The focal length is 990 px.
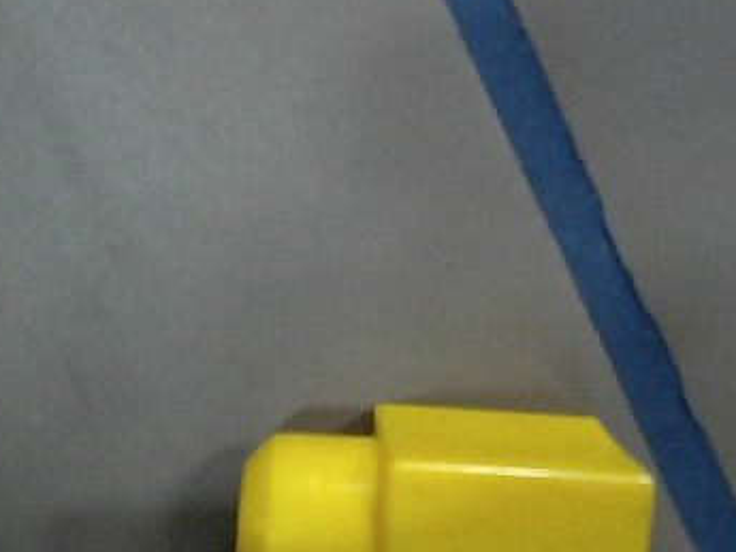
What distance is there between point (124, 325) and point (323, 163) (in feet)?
0.136

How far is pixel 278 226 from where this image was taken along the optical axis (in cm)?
16.0

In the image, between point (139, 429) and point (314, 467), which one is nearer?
point (314, 467)

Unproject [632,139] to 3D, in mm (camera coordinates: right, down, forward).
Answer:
(44, -23, 162)

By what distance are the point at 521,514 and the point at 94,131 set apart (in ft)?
0.286

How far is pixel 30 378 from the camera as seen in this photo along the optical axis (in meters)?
0.161

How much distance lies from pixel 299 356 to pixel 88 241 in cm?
3.9

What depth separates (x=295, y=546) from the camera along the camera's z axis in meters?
0.140

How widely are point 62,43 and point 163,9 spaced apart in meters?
0.016

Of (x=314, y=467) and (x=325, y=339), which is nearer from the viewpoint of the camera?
(x=314, y=467)

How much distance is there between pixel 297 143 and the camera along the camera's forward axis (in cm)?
15.9

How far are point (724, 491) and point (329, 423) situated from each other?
2.74 inches

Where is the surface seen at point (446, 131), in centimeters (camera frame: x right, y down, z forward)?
(1.3, -2.4, 16.0)

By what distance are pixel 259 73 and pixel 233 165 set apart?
0.60 inches

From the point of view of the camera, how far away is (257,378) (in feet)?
0.536

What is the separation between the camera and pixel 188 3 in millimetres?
154

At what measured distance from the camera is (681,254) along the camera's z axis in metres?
0.165

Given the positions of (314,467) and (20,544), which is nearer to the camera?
(314,467)

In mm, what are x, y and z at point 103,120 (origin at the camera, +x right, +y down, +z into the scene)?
(-42, -25, 156)

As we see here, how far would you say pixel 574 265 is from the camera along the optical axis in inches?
6.47

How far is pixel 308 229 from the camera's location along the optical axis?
160 millimetres
